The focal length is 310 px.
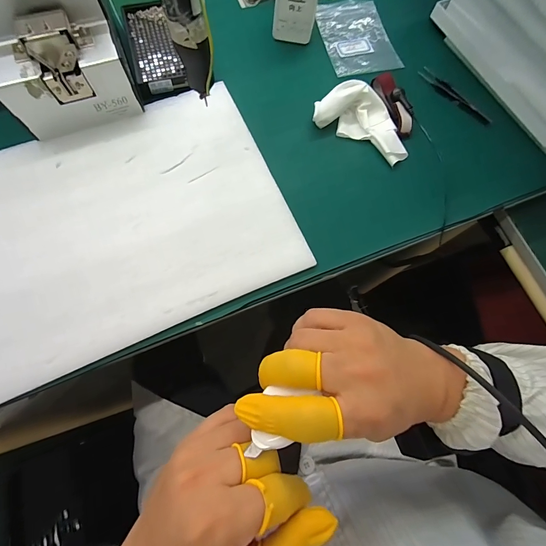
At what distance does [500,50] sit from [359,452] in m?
0.54

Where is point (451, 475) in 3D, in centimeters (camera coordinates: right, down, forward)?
(17.7, 20.0, 33.2)

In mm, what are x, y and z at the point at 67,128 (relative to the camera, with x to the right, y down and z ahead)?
(-235, -166, 340)

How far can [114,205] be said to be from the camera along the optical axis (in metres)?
0.33

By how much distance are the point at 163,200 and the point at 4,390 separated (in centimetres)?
22.5

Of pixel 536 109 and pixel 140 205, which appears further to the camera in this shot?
pixel 536 109

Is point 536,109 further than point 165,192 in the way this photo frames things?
Yes

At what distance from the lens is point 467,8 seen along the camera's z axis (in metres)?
0.39

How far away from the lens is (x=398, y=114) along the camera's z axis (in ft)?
1.23

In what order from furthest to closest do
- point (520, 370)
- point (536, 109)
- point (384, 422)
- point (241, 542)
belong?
point (536, 109) → point (520, 370) → point (384, 422) → point (241, 542)

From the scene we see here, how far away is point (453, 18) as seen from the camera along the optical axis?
407 millimetres

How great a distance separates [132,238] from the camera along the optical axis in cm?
32.2

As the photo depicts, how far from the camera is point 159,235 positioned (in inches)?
12.77

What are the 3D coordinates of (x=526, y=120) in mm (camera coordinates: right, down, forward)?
(319, -193, 385)

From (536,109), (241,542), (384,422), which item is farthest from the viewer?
(536,109)

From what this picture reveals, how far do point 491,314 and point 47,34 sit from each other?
0.87 metres

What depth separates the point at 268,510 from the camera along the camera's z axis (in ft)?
0.56

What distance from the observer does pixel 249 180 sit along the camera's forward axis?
0.35 meters

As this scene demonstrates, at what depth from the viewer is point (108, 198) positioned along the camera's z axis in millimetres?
331

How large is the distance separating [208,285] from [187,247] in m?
0.05

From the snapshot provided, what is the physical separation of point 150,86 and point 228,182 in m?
0.16

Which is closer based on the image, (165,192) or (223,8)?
(165,192)

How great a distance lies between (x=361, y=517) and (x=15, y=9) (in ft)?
1.79
